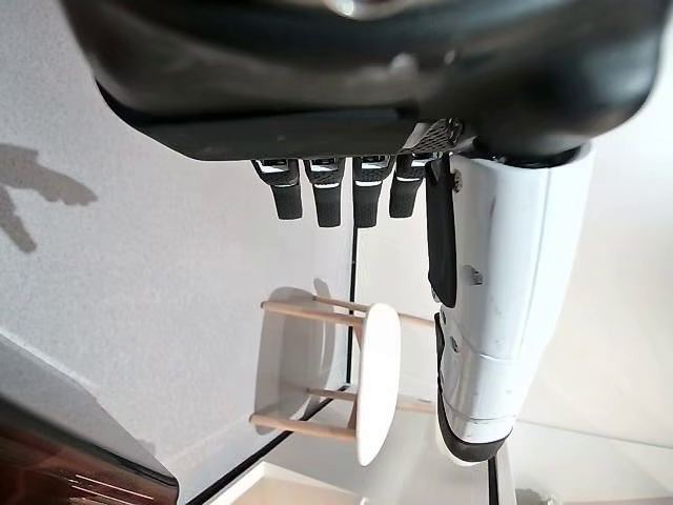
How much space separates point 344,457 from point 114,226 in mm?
869

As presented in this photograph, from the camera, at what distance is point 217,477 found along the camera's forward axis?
899 millimetres

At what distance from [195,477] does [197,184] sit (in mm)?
703

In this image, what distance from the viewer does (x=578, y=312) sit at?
1250 millimetres

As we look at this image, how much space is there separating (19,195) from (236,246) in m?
0.450

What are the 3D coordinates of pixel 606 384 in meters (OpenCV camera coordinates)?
(0.928, 0.477, 1.222)

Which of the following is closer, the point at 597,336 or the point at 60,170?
the point at 60,170

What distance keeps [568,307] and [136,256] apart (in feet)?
4.531

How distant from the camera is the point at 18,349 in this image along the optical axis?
20.00 inches

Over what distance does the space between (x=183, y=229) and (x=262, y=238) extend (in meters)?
0.269

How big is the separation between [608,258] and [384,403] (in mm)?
948

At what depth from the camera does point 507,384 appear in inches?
3.25

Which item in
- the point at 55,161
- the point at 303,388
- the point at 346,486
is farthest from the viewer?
the point at 303,388

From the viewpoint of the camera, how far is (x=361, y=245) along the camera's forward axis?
64.56 inches

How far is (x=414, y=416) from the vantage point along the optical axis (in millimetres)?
1204

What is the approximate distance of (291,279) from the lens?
115.4 centimetres

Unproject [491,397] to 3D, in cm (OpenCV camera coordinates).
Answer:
(3.7, 3.7, 8.6)

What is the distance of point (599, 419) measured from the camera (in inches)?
48.38

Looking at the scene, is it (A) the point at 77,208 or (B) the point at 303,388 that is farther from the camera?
(B) the point at 303,388

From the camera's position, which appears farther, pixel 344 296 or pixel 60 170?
pixel 344 296

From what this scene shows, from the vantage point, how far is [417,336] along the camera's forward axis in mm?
1362

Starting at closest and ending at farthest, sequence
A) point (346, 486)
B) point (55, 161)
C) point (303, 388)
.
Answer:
point (55, 161) → point (346, 486) → point (303, 388)

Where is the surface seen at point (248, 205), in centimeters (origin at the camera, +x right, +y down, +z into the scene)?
(-26.8, -12.3, 93.4)
